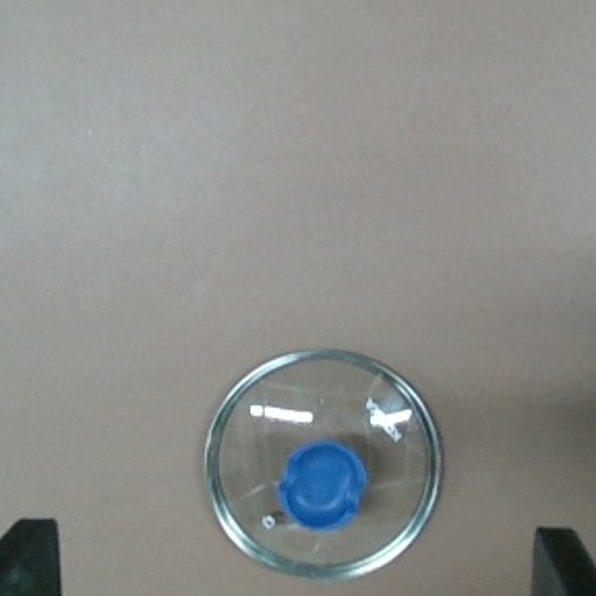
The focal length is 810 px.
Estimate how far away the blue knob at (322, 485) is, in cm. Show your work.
Physical span ≈ 5.9 cm
Edges: (308, 528), (336, 444)
Span in the image = √((336 - 308)² + (528 - 444)²) = 89 px
Depth = focal length × physical span / span in the image = 810 × 5.9 / 89 = 53.7 cm
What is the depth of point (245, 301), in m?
0.582
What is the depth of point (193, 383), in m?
0.585
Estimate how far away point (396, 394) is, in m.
0.587
